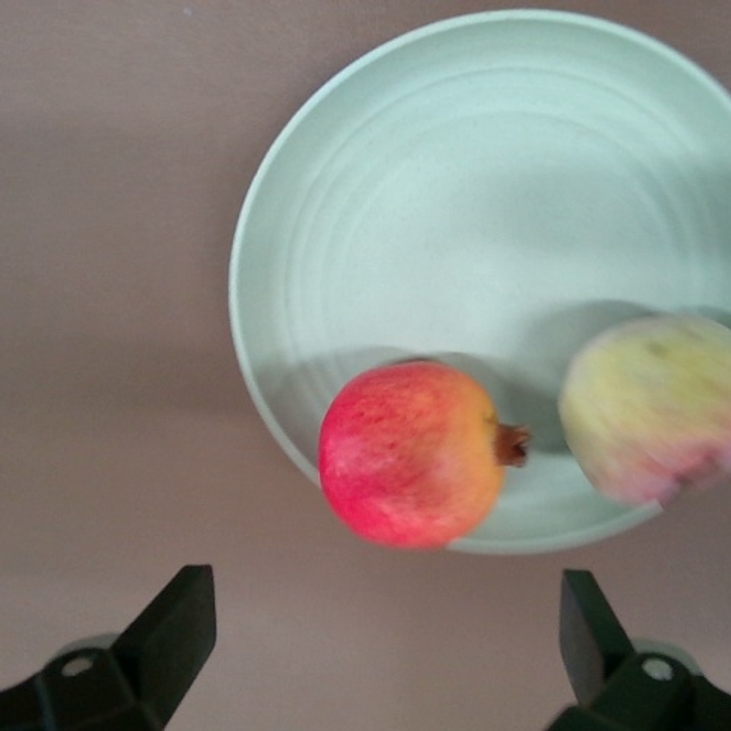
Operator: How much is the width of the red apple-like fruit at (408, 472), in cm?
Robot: My estimate is 7.7 centimetres.
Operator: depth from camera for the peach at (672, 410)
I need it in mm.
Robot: The peach at (672, 410) sits about 205 millimetres away.
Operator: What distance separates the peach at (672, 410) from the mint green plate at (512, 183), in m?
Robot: It comes to 0.107 metres.
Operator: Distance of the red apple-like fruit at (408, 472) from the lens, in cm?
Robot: Somewhere near 22.0 centimetres.
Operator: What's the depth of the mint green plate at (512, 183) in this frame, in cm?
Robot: Somewhere near 23.5 centimetres.
